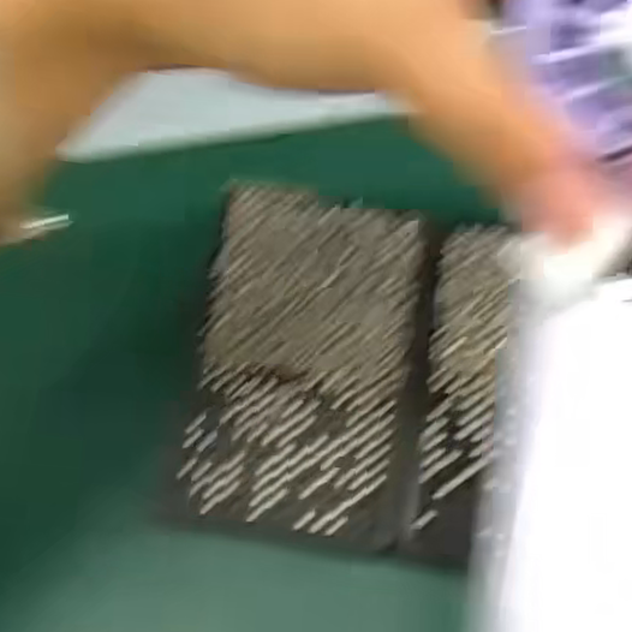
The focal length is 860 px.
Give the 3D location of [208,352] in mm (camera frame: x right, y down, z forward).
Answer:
(-42, 15, 337)

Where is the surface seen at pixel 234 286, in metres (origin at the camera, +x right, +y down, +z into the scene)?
(-0.032, -0.011, 0.344)

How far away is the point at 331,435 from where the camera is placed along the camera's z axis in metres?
0.328

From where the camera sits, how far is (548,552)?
0.578 ft

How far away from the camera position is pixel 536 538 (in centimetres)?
17.7

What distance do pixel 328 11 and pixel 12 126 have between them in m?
0.072

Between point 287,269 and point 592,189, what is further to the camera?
point 287,269

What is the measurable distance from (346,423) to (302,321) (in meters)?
0.044

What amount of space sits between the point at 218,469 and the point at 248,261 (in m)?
0.084

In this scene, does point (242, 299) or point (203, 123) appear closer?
point (242, 299)

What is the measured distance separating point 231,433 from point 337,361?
5.0cm

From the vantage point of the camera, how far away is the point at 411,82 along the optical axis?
0.578 feet

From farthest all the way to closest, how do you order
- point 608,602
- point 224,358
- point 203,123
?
point 203,123
point 224,358
point 608,602

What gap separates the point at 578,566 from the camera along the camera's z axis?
0.175 m

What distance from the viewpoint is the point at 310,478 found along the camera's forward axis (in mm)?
321

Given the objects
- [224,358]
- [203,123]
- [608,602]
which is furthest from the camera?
[203,123]

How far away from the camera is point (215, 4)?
0.174 m

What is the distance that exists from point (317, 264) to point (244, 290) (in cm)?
3.1

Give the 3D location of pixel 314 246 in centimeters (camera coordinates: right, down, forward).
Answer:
(-0.1, -2.7, 34.7)

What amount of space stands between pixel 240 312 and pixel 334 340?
39 mm

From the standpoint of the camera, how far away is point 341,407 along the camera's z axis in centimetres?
33.3

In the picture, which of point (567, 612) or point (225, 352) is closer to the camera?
point (567, 612)

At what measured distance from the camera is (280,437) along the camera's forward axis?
1.080 feet
